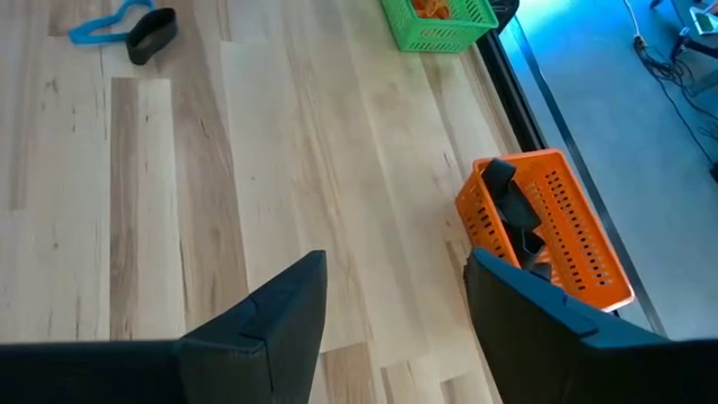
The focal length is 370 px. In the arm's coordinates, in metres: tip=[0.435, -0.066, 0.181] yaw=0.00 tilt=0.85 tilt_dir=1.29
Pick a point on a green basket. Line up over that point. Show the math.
Green basket: at (422, 34)
Spot straight below the gripper: (303, 332)
Error right in the picture ≈ 0.099 m
Error up in the picture ≈ 0.309 m
Picture right, in the arm's axes = (cos(yaw), sin(yaw)) = (cos(0.00), sin(0.00)) = (1.000, 0.000)
Picture up, in the arm's axes = (-sin(yaw), cos(yaw)) = (0.000, 1.000)
Move = error right × picture right + error up × picture up = 0.099 × (1.000, 0.000) + 0.309 × (0.000, 1.000) = (0.099, 0.309) m
Goal = tip + move = (0.435, -0.066) + (0.099, 0.309) = (0.534, 0.243) m
Distance to move = √(0.099² + 0.309²) = 0.324 m
Lined up before the move (within 0.02 m)? 0.324 ≥ 0.02, so no
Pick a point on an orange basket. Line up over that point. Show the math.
Orange basket: at (579, 253)
Spot straight below the gripper: (303, 332)
Error right in the picture ≈ 0.255 m
Error up in the picture ≈ 0.079 m
Picture right, in the arm's axes = (cos(yaw), sin(yaw)) = (cos(0.00), sin(0.00)) = (1.000, 0.000)
Picture up, in the arm's axes = (-sin(yaw), cos(yaw)) = (0.000, 1.000)
Move = error right × picture right + error up × picture up = 0.255 × (1.000, 0.000) + 0.079 × (0.000, 1.000) = (0.255, 0.079) m
Goal = tip + move = (0.435, -0.066) + (0.255, 0.079) = (0.690, 0.013) m
Distance to move = √(0.255² + 0.079²) = 0.267 m
Lined up before the move (within 0.02 m)? 0.267 ≥ 0.02, so no
